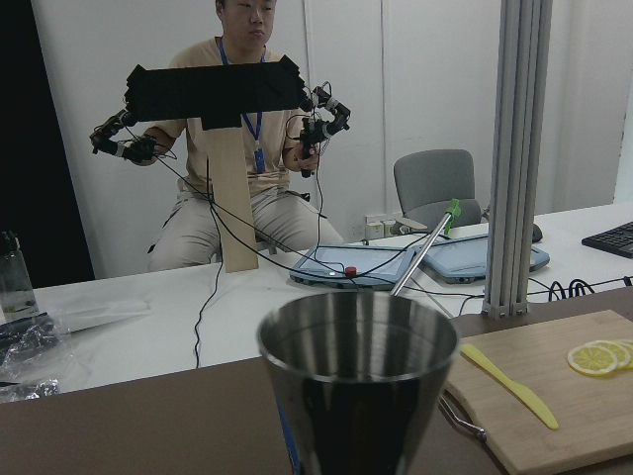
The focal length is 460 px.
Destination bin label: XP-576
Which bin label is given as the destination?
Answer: XP-576
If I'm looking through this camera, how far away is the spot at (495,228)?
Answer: around 0.71 meters
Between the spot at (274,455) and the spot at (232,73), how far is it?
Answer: around 0.91 meters
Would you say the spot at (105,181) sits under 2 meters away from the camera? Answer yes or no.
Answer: no
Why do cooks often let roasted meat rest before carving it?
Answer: Resting lets the juices settle back into the meat so less runs out when it is cut.
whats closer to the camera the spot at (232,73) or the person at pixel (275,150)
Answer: the spot at (232,73)
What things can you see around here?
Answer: Metal cup, cutting board, knife, lemon slices, blue trays, chair, keyboard, seated person
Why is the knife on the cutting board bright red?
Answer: The knife on the cutting board is actually yellow, not red.
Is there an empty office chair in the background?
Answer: Yes, a grey one.
